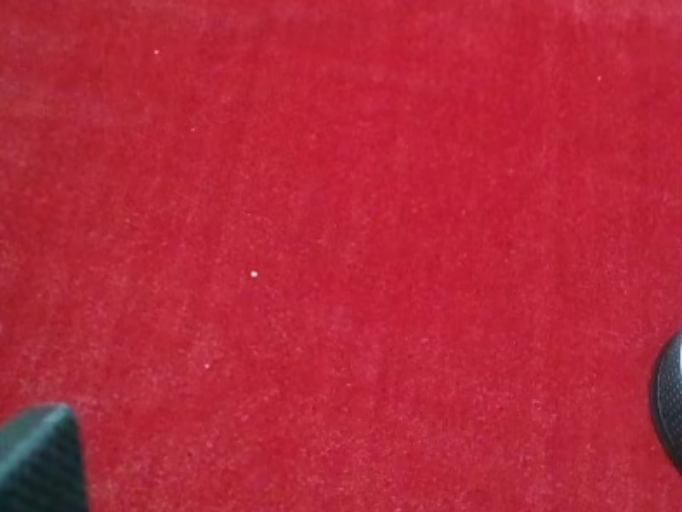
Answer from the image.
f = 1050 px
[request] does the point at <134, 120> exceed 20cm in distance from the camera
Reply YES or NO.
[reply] YES
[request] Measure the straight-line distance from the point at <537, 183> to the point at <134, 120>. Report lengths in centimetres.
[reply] 16.6cm
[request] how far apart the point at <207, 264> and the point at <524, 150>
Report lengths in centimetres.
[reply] 14.3cm
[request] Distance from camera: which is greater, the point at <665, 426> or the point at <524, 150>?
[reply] the point at <524, 150>
